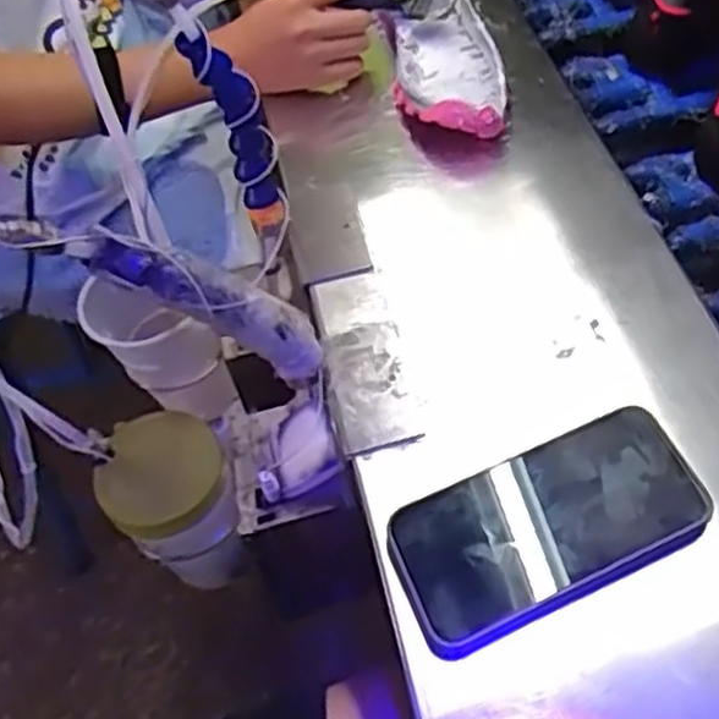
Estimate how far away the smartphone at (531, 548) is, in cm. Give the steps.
Opposite edges: (408, 599), (684, 460)
Actual size across the view ≈ 16.2 cm
Size in pixels = √((684 − 408)² + (599 − 460)²) = 309 px
Focal length ≈ 860 px
Depth = focal length × actual size / size in pixels = 860 × 16.2 / 309 = 45.1 cm
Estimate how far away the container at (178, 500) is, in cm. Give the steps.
Opposite edges: (188, 414), (189, 586)
Actual size across the view ≈ 11.1 cm
Size in pixels = √((189 − 188)² + (586 − 414)²) = 172 px
Depth = focal length × actual size / size in pixels = 860 × 11.1 / 172 = 55.5 cm
